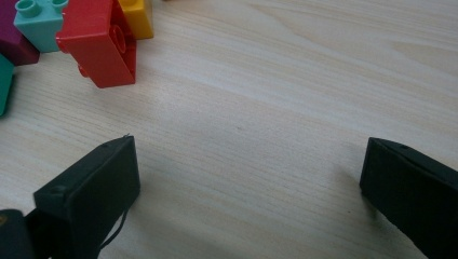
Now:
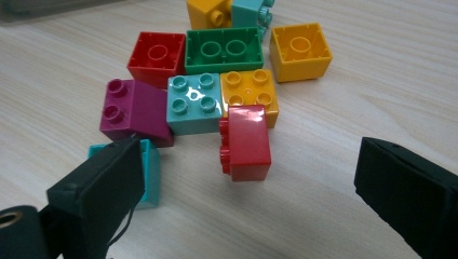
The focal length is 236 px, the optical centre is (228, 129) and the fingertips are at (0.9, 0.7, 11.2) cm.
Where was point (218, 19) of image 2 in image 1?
out of view
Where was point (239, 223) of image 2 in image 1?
[100, 126]
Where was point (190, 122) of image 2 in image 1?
[45, 26]
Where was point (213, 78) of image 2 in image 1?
out of view
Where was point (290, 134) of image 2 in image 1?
[169, 42]
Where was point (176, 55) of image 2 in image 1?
out of view
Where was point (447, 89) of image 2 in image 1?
out of view
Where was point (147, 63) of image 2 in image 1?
out of view
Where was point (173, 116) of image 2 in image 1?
[22, 18]
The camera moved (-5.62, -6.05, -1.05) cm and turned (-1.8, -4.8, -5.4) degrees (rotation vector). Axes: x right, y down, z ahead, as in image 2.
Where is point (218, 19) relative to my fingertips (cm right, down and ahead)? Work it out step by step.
Match in image 1: out of view, so can't triangulate
Estimated depth ~ 16.2 cm
Right of the camera = (x - centre x) * depth / focal length = (218 - 228) * 16.2 / 236 = -0.7 cm
Down from the camera = (y - centre y) * depth / focal length = (19 - 129) * 16.2 / 236 = -7.6 cm
From the fingertips = (right, down, depth) - fingertips = (-0.7, -7.6, 16.2) - (0.9, 0.7, 11.2) = (-1.6, -8.3, 5.0) cm
Between the fingers? no
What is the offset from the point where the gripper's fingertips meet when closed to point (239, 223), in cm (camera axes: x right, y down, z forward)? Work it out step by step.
Match in image 1: (100, 126)
Lens distortion: small
Corrected for the turn = (100, 126) rotated by (1.8, 4.8, 5.4) degrees = (125, 108)
Shift in y = 108 - 223 = -115 px
Pixels from centre = 108 - 129 = -21 px
Depth = (focal length * move down - pixels from centre * move ahead) / shift = (236 * (-6.05) - (-21) * (-1.05)) / (-115) = (-1427.8 - 22.05) / (-115) = -1449.85 / (-115) = 12.6 cm
Right of the camera = (x - centre x) * depth / focal length = (239 - 228) * 12.6 / 236 = 0.6 cm
Down from the camera = (y - centre y) * depth / focal length = (223 - 129) * 12.6 / 236 = 5.0 cm
From the fingertips = (right, down, depth) - fingertips = (0.6, 5.0, 12.6) - (0.9, 0.7, 11.2) = (-0.3, 4.3, 1.4) cm
Between the fingers? no
